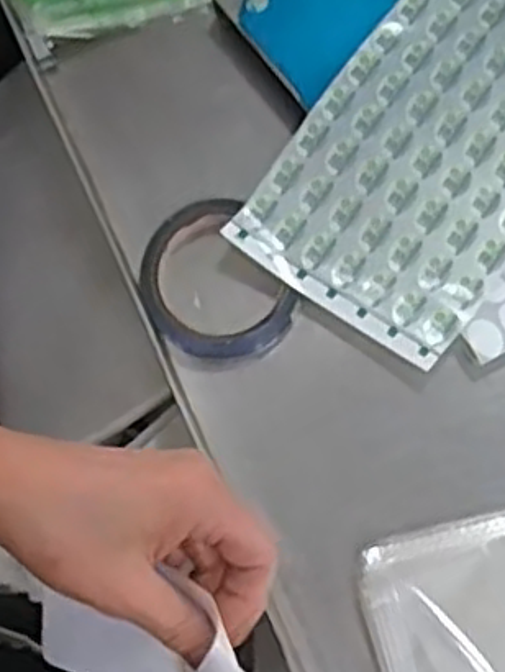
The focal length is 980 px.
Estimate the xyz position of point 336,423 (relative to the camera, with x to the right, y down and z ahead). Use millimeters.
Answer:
(47, 49, 542)

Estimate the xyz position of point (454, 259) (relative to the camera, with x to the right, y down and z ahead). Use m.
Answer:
(0.113, -0.042, 0.543)

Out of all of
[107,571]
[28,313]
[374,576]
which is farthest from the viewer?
[28,313]

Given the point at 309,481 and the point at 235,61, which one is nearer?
the point at 309,481

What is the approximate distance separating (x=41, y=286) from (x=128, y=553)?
96.5cm

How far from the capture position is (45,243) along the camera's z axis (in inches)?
50.67

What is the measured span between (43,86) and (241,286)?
0.573 feet

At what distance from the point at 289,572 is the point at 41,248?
0.860 m

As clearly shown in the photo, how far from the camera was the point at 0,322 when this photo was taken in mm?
1315

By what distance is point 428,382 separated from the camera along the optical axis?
1.755ft

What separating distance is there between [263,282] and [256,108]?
0.420ft

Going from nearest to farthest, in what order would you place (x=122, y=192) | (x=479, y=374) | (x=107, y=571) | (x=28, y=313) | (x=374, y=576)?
(x=107, y=571), (x=374, y=576), (x=479, y=374), (x=122, y=192), (x=28, y=313)

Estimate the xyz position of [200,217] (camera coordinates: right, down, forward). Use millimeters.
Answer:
(-29, -68, 569)

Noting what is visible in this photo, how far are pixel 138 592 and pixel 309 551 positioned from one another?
163mm

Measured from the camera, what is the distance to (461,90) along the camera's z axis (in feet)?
1.866

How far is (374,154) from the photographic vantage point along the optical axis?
56.2 centimetres

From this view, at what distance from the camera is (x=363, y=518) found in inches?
20.63

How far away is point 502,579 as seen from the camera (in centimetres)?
47.9

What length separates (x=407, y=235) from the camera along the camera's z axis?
55.0cm

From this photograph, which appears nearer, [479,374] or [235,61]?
[479,374]

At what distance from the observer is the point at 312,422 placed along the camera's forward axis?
0.545 metres

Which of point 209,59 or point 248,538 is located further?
point 209,59

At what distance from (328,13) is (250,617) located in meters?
0.361
